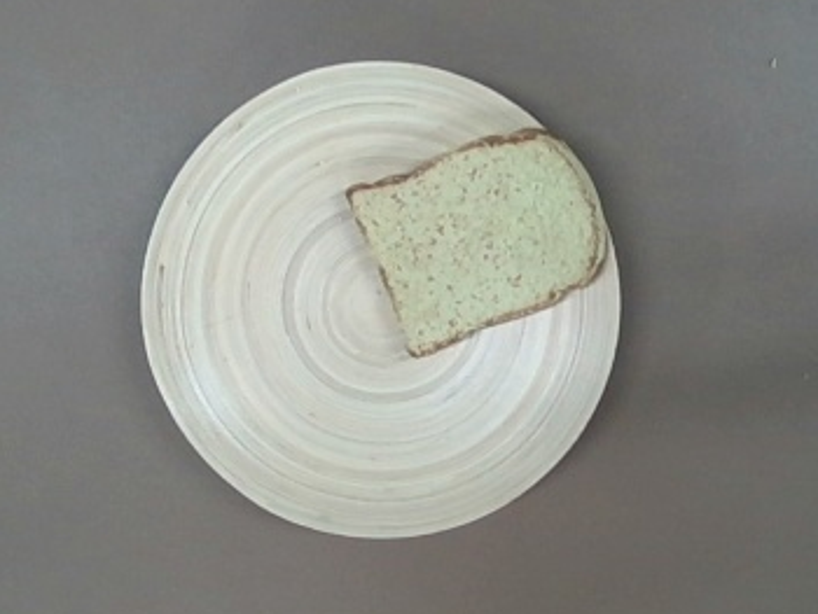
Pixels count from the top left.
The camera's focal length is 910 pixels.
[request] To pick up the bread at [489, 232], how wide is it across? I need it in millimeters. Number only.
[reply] 141
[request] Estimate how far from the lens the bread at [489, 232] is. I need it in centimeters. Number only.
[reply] 55.6
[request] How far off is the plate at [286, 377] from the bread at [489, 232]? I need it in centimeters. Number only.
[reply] 16.6
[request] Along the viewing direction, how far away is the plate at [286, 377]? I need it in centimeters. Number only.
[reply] 60.5
